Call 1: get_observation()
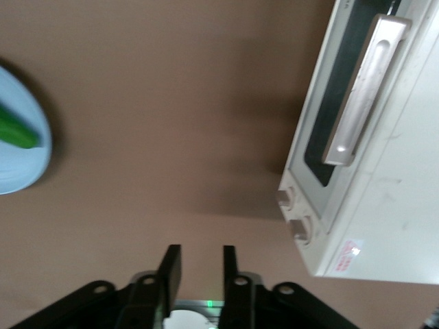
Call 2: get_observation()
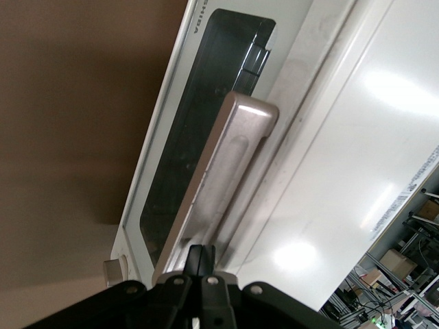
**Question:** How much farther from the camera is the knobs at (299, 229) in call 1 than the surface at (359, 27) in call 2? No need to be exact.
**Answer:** 23 centimetres.

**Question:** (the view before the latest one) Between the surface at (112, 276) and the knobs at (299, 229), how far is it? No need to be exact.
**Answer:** 43 centimetres.

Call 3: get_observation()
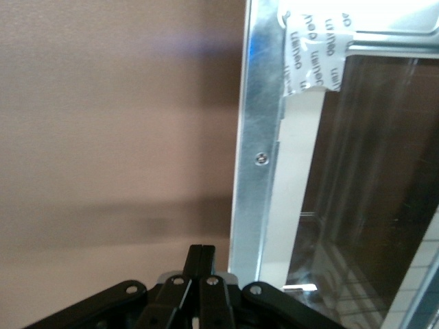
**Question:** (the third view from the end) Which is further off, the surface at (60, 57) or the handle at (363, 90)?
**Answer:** The surface at (60, 57).

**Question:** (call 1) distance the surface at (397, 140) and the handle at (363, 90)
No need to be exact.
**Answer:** 6 centimetres.

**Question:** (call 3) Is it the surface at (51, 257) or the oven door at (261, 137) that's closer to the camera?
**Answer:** The oven door at (261, 137).

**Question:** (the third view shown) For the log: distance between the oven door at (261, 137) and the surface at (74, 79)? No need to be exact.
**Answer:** 11 centimetres.

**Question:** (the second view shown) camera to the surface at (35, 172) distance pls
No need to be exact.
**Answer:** 27 centimetres.

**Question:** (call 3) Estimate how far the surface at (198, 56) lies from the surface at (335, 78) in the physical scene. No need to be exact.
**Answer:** 7 centimetres.

